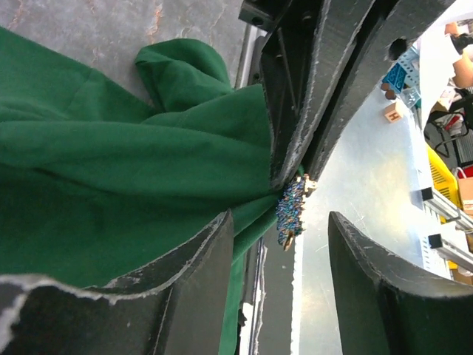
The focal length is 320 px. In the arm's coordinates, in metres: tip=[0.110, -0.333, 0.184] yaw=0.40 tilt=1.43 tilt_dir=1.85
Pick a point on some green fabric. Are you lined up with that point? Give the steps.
Green fabric: pixel (104, 174)
Going straight down, the gripper lands at: (281, 218)
Error right in the picture ≈ -0.061 m
Error up in the picture ≈ 0.049 m
Picture right, in the arm's axes = (cos(yaw), sin(yaw)) = (cos(0.40), sin(0.40)) = (0.921, 0.389)
Picture up, in the arm's axes = (-sin(yaw), cos(yaw)) = (-0.389, 0.921)
Move = error right * picture right + error up * picture up = -0.061 * (0.921, 0.389) + 0.049 * (-0.389, 0.921) = (-0.075, 0.021) m
Target = tip + move = (0.110, -0.333) + (-0.075, 0.021) = (0.035, -0.312) m
Distance to move = sqrt((-0.075)^2 + 0.021^2) = 0.078 m
Lined up (within 0.02 m)? 0.078 >= 0.02, so no
